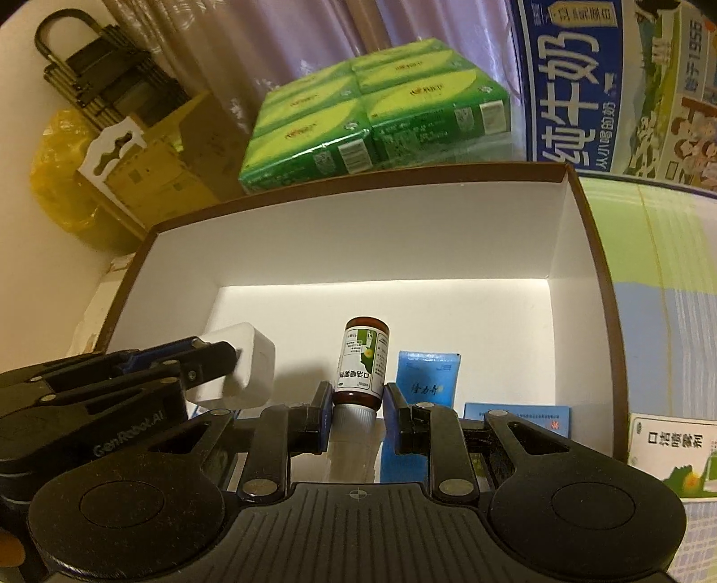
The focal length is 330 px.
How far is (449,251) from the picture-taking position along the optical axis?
236mm

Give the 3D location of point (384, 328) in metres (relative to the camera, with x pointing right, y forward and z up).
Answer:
(0.011, 0.156, -0.010)

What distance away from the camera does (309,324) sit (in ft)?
0.978

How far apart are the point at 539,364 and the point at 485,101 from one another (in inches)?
8.78

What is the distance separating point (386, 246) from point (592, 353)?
0.530 ft

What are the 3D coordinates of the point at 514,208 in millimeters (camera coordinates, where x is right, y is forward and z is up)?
(95, 183, 61)

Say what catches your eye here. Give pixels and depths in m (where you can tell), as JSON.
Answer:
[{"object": "blue tube", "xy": [428, 379], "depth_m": 0.234}, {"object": "small brown medicine bottle", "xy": [362, 363], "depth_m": 0.139}, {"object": "blue carton", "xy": [551, 423]}, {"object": "small white-green medicine carton", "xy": [668, 453]}]

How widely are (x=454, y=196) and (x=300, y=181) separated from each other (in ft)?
0.531

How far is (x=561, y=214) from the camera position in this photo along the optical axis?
0.174 meters

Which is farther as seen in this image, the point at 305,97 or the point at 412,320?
the point at 305,97

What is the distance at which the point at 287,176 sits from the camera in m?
0.288

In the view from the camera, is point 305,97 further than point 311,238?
Yes

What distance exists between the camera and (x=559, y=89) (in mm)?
202

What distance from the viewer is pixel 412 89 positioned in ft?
0.903

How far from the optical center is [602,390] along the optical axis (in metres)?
0.110

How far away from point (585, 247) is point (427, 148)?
0.183 metres

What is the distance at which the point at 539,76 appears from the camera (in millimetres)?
200
